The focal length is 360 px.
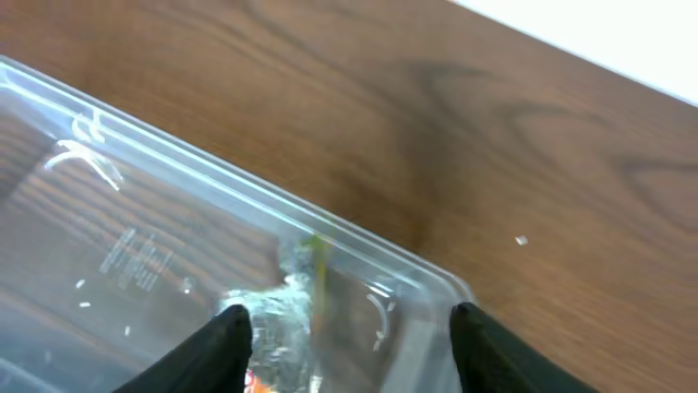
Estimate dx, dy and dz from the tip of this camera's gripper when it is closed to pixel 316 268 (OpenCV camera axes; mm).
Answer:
(-24, 18, 163)

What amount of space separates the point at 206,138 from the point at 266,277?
124 mm

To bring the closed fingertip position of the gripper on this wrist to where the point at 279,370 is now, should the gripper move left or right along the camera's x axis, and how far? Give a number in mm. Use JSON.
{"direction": "left", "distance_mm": 47}

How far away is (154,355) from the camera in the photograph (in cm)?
23.1

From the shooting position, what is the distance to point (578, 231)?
0.289m

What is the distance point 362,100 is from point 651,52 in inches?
10.52

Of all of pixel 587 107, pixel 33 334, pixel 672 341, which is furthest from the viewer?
pixel 587 107

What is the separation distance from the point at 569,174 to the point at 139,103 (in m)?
0.369

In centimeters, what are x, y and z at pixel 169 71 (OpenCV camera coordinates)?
(-15.6, -10.7, 30.1)

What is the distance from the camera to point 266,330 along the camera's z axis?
0.241 metres

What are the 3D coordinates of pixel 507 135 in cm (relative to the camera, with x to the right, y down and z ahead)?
(13.7, -5.4, 31.1)

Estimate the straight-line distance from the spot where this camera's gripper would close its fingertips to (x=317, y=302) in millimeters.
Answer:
162

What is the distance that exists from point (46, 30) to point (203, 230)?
23.4 cm

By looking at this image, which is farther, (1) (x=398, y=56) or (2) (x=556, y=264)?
(1) (x=398, y=56)

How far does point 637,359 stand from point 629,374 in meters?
0.013

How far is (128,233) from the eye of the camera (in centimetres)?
25.3

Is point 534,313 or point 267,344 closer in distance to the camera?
point 267,344

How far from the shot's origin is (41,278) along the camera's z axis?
0.239m

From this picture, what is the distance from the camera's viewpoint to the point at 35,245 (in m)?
0.245

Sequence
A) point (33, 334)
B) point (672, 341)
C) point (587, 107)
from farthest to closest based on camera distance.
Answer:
point (587, 107) → point (672, 341) → point (33, 334)

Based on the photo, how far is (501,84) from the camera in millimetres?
328

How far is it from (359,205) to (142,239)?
160mm

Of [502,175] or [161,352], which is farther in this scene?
[502,175]

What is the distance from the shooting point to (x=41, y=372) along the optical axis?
0.728 ft

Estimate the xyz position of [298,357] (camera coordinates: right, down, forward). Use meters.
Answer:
(-0.036, 0.108, 0.238)

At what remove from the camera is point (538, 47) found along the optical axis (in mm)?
346

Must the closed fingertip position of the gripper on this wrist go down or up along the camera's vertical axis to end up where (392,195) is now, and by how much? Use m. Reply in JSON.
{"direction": "up", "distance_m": 0.035}
